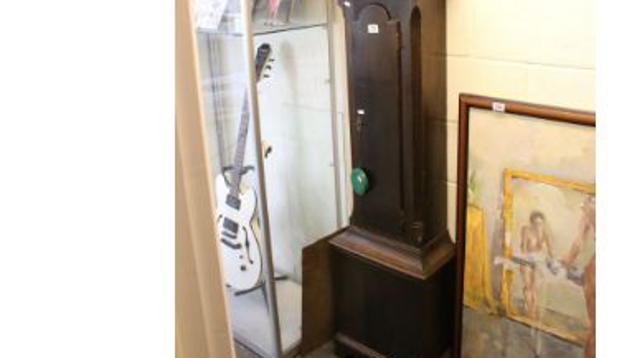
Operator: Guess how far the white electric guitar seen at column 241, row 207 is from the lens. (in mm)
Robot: That's 2838 mm.
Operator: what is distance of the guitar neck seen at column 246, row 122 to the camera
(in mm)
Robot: Maybe 2775 mm.
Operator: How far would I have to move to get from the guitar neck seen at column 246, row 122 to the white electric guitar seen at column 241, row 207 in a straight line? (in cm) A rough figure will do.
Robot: 35 cm
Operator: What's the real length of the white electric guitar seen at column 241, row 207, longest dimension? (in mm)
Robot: around 1011 mm
